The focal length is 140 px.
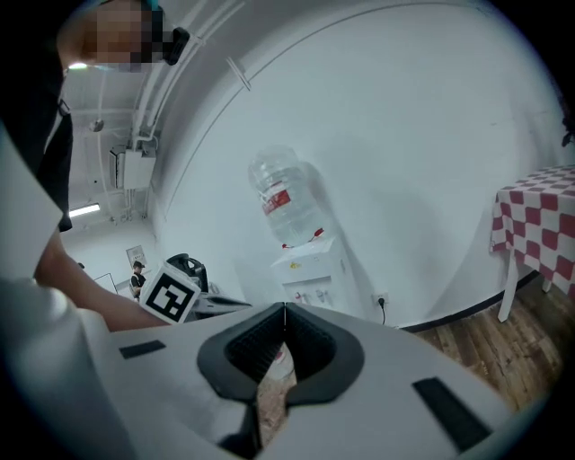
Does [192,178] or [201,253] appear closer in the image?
[192,178]

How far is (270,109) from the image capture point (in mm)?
654

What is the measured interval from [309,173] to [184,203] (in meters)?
1.466

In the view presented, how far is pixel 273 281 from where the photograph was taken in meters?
0.976

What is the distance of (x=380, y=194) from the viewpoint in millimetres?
534

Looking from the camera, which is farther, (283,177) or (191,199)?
(191,199)

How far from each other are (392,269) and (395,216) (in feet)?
0.870

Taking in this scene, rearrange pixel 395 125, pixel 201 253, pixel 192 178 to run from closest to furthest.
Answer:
pixel 395 125 → pixel 192 178 → pixel 201 253

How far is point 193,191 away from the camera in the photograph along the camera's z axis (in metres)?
1.190

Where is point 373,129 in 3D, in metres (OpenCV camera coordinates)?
(0.379, -0.458, 0.466)

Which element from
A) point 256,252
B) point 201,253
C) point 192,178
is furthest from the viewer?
point 201,253

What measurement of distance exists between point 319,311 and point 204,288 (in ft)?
3.354

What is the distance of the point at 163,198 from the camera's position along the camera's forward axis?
1.652 meters

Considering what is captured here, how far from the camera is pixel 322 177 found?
64.1cm

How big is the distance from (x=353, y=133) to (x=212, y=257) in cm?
152.2

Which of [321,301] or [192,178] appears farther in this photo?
[192,178]

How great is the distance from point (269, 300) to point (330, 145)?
45.25 inches

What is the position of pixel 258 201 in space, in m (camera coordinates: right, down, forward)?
(-0.197, -0.196, 0.858)

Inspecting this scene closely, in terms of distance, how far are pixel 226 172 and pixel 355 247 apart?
3.287ft

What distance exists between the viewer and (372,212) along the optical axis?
57.1cm

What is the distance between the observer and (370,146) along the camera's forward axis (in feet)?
1.630

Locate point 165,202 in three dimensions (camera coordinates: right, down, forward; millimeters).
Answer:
(-1867, -446, 1630)

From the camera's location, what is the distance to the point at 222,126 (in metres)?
0.844
